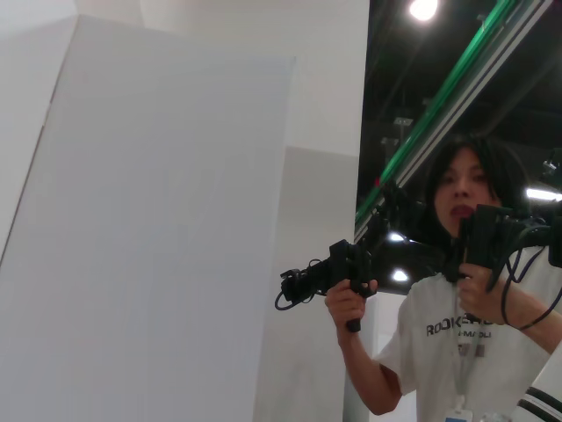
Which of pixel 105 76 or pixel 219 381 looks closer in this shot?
pixel 219 381

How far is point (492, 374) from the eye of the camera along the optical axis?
96.8 cm

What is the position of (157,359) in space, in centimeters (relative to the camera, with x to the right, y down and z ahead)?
(-16.7, 20.6, 76.2)

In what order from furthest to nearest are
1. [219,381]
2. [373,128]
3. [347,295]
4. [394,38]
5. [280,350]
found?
[373,128], [394,38], [280,350], [347,295], [219,381]

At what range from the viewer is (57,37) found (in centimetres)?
86.0

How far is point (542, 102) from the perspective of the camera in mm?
5319

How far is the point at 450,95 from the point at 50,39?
3845 millimetres

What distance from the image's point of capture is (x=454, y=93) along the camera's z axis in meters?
4.163

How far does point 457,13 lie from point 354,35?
2651 millimetres

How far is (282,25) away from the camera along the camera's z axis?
7.686 ft

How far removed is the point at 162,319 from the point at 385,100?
520.1 centimetres

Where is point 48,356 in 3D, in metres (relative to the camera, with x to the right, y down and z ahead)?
(-0.311, 0.196, 0.742)

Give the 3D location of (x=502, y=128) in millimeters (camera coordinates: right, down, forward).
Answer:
(2369, -884, 5626)

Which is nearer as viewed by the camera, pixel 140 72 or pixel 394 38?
pixel 140 72

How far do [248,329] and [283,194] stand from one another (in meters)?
1.292

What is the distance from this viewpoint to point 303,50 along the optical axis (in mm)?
2313

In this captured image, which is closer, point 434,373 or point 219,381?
point 219,381

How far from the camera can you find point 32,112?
2.637 ft

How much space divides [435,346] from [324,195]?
1052 millimetres

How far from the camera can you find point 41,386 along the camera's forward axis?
728 millimetres

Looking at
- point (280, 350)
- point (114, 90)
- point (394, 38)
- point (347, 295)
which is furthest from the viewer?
point (394, 38)

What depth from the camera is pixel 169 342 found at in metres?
0.772

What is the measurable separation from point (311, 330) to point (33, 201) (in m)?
1.268
